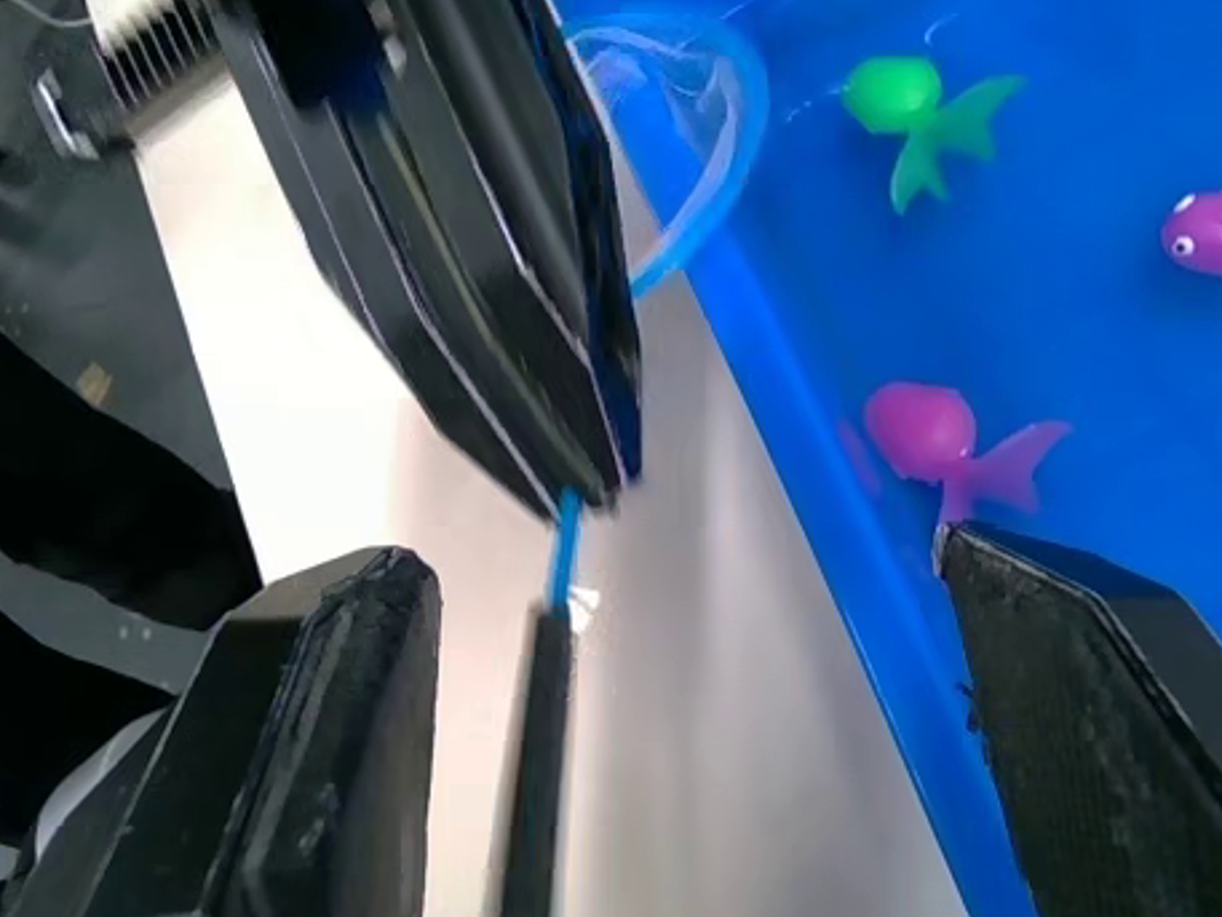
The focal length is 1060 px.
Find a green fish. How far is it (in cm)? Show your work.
Pixel: (891, 94)
Edges: (913, 199), (936, 70)
Apparent size = sqrt((936 - 913)^2 + (199 - 70)^2) = 131 px
Real size: about 2.6 cm
Depth = focal length * real size / apparent size = 1060 * 2.6 / 131 = 21.0 cm
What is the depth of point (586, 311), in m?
0.11
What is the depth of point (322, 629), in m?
0.07
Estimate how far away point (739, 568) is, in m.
0.23
